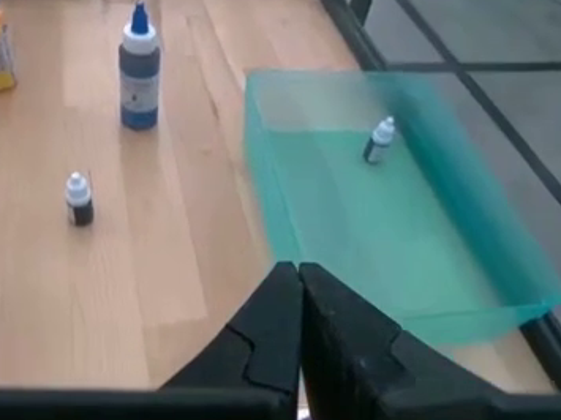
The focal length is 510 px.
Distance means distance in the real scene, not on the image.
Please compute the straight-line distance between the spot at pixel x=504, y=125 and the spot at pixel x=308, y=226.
2008 mm
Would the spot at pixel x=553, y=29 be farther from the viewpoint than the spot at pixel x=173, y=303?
Yes
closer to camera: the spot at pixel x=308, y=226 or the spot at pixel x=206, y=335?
The spot at pixel x=206, y=335
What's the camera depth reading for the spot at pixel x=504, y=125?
2191 mm
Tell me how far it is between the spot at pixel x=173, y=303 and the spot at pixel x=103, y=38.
339 mm
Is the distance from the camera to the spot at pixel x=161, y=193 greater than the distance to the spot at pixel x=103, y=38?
No
